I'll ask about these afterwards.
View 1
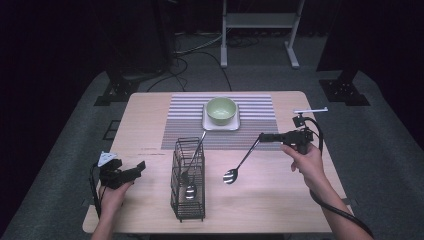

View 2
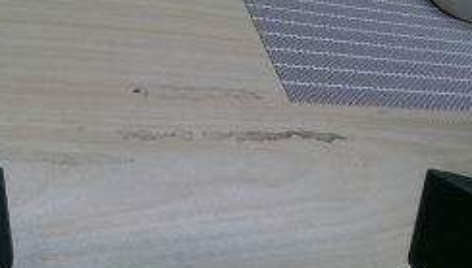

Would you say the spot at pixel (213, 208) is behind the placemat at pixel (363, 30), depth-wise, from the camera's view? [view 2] no
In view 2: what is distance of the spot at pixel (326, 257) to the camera approximately 14.9 cm
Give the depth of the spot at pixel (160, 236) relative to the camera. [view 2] approximately 13.3 cm
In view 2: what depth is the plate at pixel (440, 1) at approximately 32.1 cm
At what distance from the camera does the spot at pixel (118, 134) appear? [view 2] approximately 15.5 cm
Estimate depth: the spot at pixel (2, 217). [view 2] approximately 7.9 cm
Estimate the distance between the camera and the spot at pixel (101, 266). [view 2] approximately 11.9 cm
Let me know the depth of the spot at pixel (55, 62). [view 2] approximately 16.8 cm
